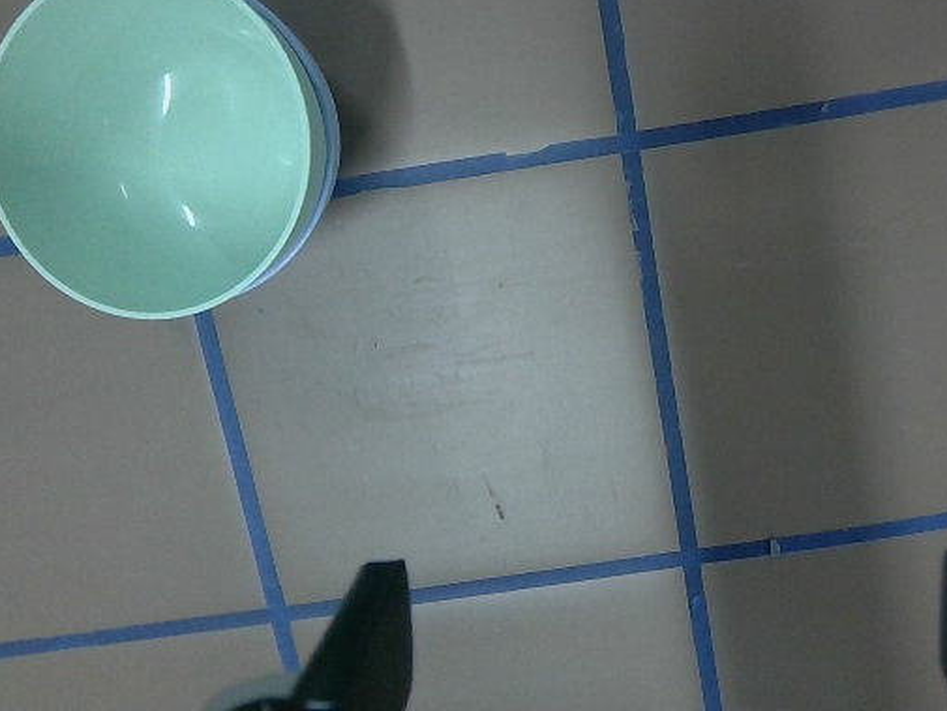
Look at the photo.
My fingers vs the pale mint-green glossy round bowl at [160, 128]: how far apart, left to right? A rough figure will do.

left: 0.24 metres

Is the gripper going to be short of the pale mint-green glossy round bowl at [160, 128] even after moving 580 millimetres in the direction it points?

no

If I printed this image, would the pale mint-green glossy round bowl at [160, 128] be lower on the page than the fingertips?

no

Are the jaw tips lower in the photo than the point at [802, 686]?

no

